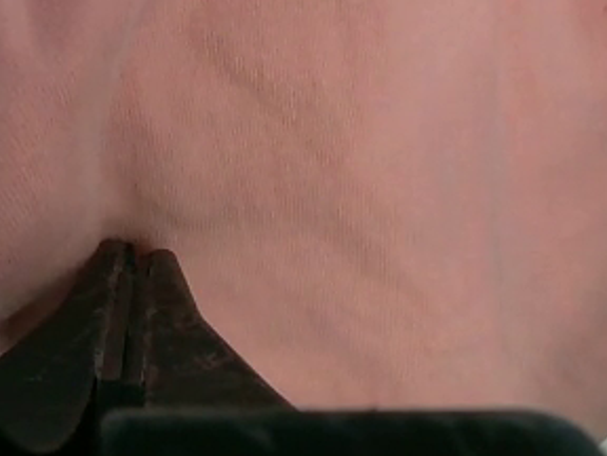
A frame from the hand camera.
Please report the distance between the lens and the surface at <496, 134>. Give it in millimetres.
185 mm

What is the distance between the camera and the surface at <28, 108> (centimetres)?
10.0 cm

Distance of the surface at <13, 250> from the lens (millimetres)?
106 mm

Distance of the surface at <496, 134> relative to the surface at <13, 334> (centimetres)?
11.3 cm

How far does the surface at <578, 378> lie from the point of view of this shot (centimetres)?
24.3 cm

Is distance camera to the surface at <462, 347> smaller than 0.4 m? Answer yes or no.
Yes

